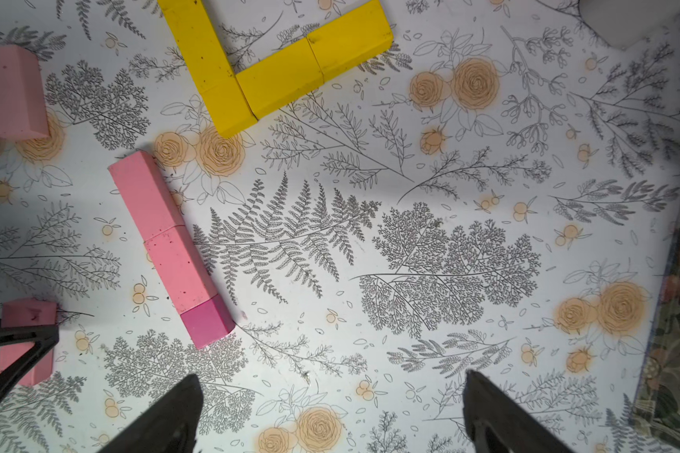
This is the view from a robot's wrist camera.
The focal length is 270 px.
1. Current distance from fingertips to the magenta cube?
152 millimeters.
